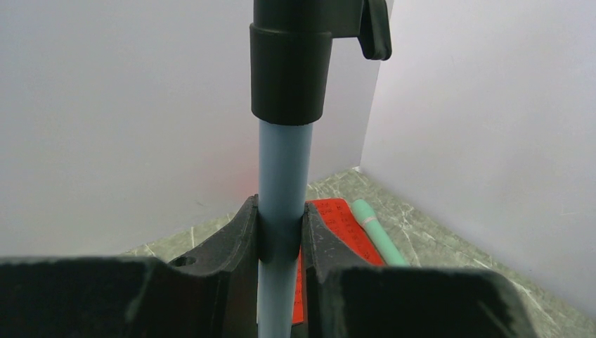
What's the depth of pixel 489,42 in this frame? Roughly is fine. 563 mm.
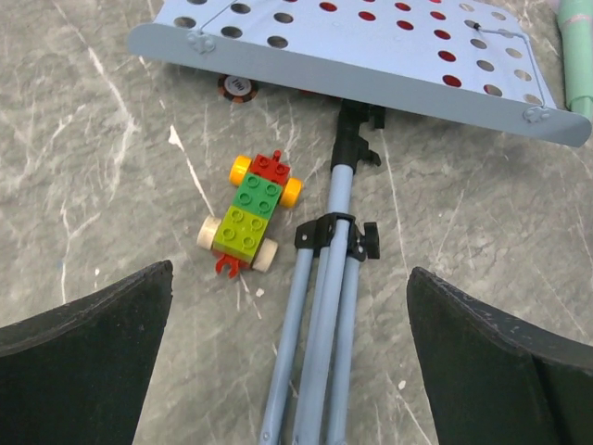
What's the depth of pixel 431,178 in this frame? Roughly is fine. 421 mm.
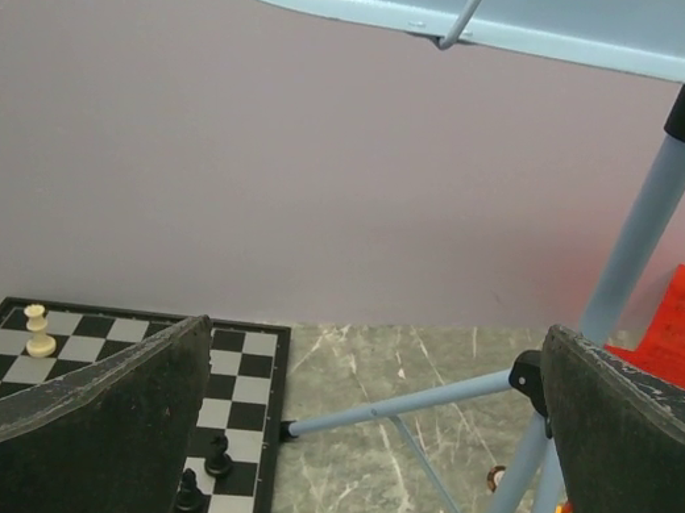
What's the depth of pixel 153,263 in this frame? Roughly is fine. 675 mm.
